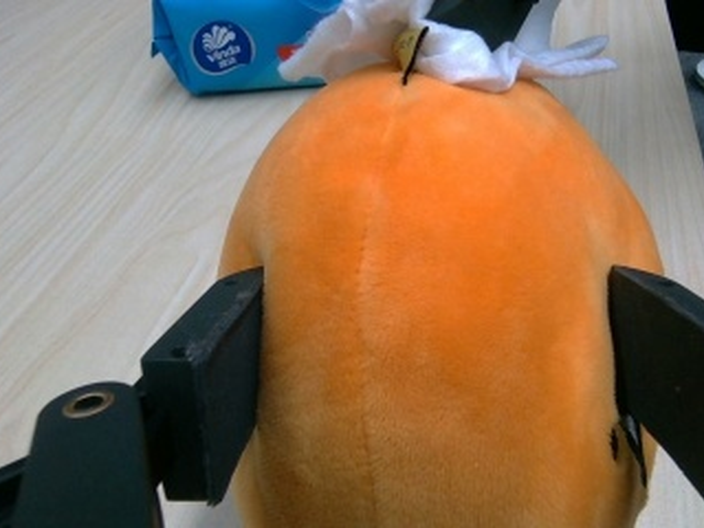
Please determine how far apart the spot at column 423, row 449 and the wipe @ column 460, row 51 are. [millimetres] 81 mm
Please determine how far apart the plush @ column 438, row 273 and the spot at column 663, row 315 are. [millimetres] 37 mm
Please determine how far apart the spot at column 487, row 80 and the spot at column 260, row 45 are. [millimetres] 212 mm
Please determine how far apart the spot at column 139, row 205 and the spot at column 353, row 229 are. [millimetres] 209 mm
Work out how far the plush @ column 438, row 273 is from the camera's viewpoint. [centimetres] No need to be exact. 7 cm
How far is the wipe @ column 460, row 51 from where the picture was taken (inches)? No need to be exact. 4 in
